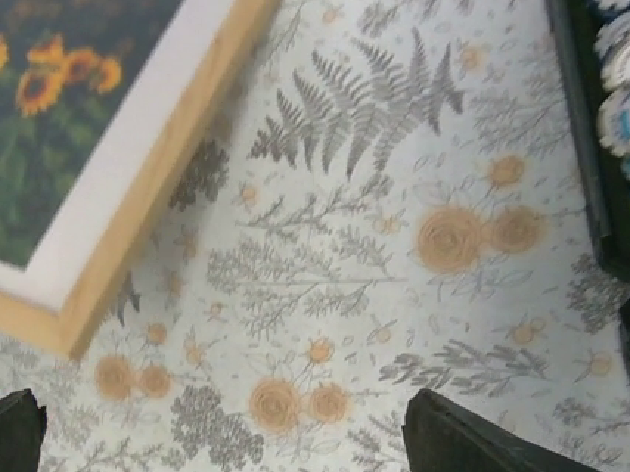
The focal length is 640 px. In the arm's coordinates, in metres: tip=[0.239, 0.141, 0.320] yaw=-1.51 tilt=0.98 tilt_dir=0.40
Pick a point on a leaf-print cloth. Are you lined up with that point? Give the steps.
Leaf-print cloth: pixel (363, 270)
Where the gripper would land if lowered straight down: (432, 361)
Gap right in the image ≈ -0.045 m
Gap up in the image ≈ 0.064 m
Image right, in the arm's axes = (cos(yaw), sin(yaw)) = (cos(-1.51), sin(-1.51)) = (0.061, -0.998)
Image up, in the arm's axes = (-sin(yaw), cos(yaw)) = (0.998, 0.061)
Move = gap right × image right + gap up × image up = -0.045 × (0.061, -0.998) + 0.064 × (0.998, 0.061) = (0.061, 0.049) m
New position = tip + move = (0.239, 0.141) + (0.061, 0.049) = (0.300, 0.190) m
Length of the move = √(0.061² + 0.049²) = 0.078 m
Lined up (within 0.02 m)? 0.078 ≥ 0.02, so no
